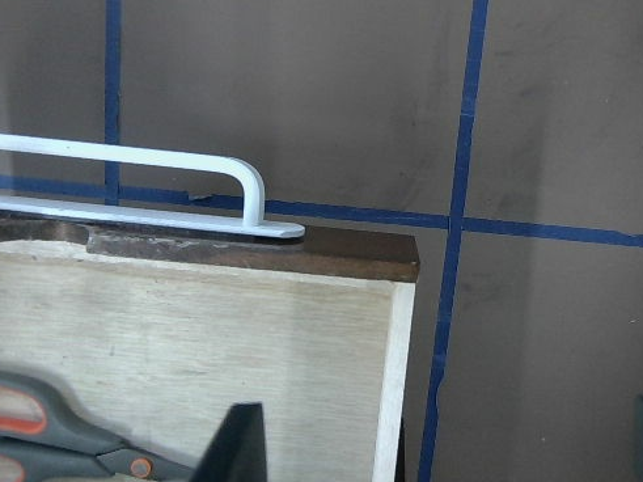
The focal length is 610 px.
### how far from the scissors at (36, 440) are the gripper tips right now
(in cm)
27.4 cm.

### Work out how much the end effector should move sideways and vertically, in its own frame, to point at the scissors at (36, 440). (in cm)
Left 20.7 cm; down 9.0 cm.

